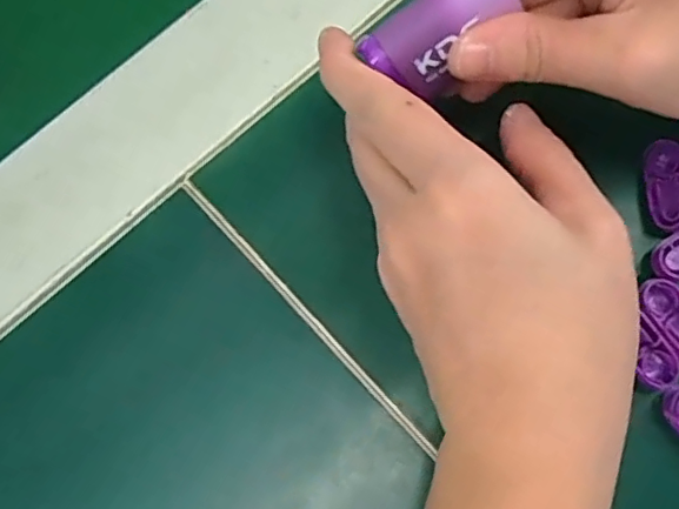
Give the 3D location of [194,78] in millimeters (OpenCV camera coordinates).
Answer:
(-54, -67, 265)

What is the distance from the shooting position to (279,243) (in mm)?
250

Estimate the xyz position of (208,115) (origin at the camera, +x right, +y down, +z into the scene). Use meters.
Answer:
(-0.048, -0.052, 0.262)

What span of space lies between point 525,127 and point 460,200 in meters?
0.051

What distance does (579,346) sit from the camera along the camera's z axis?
16.5 cm

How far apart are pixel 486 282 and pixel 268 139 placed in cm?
11.7

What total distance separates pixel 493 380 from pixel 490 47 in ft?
0.321

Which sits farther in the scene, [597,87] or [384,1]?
[384,1]

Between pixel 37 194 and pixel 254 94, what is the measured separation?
0.087 meters

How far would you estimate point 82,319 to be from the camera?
24.9cm

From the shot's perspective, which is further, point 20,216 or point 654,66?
point 20,216

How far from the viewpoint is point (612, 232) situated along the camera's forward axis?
0.181 m

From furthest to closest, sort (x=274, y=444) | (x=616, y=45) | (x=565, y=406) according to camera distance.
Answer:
1. (x=274, y=444)
2. (x=616, y=45)
3. (x=565, y=406)

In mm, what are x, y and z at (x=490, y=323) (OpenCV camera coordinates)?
(40, 18, 173)

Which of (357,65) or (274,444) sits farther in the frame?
(274,444)

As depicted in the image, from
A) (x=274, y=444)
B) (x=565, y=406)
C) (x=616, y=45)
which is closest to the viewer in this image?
(x=565, y=406)

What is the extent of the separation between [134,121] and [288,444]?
133mm

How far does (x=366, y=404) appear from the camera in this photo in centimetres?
23.9

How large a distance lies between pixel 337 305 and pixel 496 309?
0.275 feet

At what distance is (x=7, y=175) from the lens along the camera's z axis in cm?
25.9

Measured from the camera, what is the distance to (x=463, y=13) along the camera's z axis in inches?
7.77

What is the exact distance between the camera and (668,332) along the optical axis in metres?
0.227

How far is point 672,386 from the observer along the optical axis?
0.223 metres
